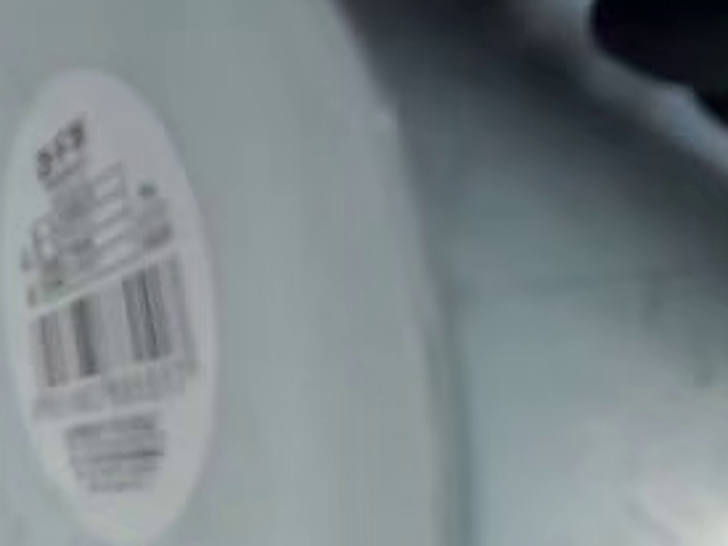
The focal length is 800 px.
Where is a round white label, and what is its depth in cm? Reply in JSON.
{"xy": [104, 253], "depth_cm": 7.3}
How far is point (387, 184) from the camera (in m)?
0.051
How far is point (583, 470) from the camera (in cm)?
5.5
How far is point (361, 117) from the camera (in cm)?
5.3
